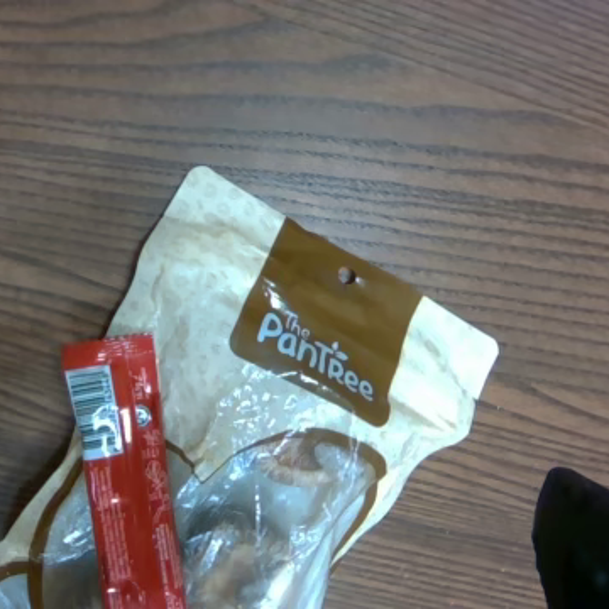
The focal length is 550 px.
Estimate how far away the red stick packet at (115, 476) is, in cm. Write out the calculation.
Real span: about 2.8 cm
Opposite edges: (87, 480), (166, 470)
Span in pixels = sqrt((166 - 87)^2 + (480 - 470)^2) = 80 px
Distance = focal length * real span / span in pixels = 550 * 2.8 / 80 = 19.2 cm
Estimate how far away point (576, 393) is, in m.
0.251
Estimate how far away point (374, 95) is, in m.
0.233
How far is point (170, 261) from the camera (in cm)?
20.6
